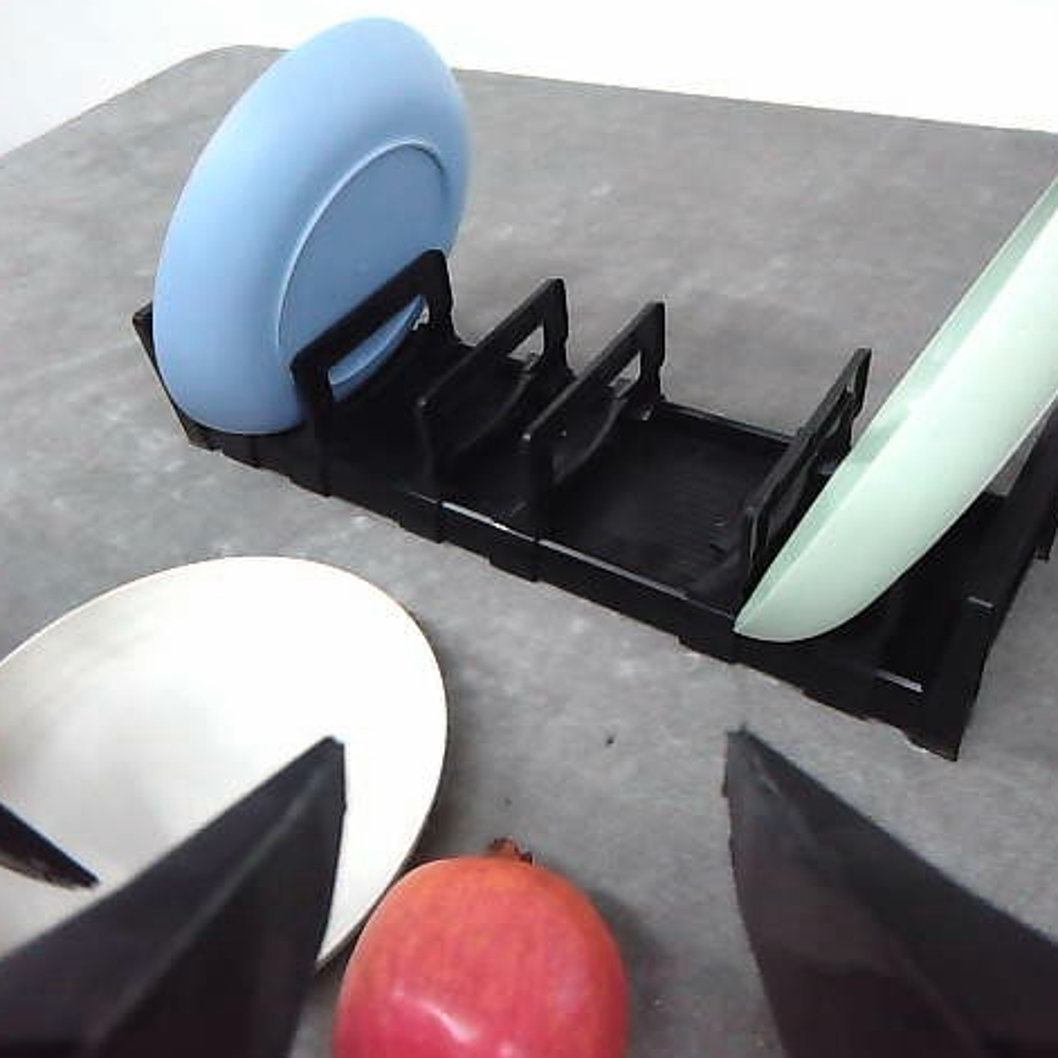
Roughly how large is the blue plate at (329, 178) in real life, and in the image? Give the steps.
Real size ≈ 17.4 cm
Edge pixels: (164, 382), (440, 62)
Size in pixels = √((440 - 164)² + (382 - 62)²) = 423 px
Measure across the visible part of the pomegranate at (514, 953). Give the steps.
Real size ≈ 6.9 cm
Edge pixels: (353, 953), (618, 953)
Size in pixels = 618 - 353 = 265 px
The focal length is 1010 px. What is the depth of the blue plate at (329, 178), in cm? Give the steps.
Depth = focal length × real size / size in pixels = 1010 × 17.4 / 423 = 41.5 cm
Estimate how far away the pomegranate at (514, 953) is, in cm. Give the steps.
Depth = focal length × real size / size in pixels = 1010 × 6.9 / 265 = 26.3 cm
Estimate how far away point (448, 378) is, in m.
0.413
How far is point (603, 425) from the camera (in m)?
0.458
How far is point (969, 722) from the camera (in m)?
0.355
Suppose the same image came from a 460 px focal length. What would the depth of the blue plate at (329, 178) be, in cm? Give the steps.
Depth = focal length × real size / size in pixels = 460 × 17.4 / 423 = 18.9 cm
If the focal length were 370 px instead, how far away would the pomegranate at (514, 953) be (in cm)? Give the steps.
Depth = focal length × real size / size in pixels = 370 × 6.9 / 265 = 9.6 cm
